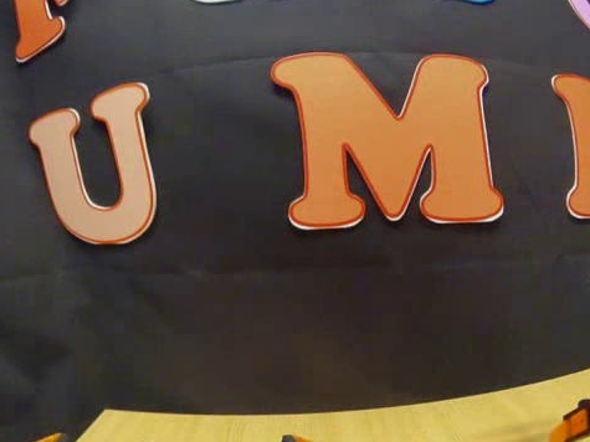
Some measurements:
From the viewpoint of this photo, pixel (478, 188) is 0.611 m away.
The range from the camera to pixel (288, 241) is 0.662 m.
Straight-line distance, pixel (317, 294) to pixel (231, 68): 0.458 m.
Pixel (86, 47) lies at roughly 0.627 m from the camera.
The depth of pixel (317, 294) is 0.671 m.
The estimated depth of pixel (4, 226) from the camera is 0.613 m.
Pixel (358, 227) sits 0.653 m from the camera.
Pixel (231, 68) has a depth from the camera of 0.633 m.
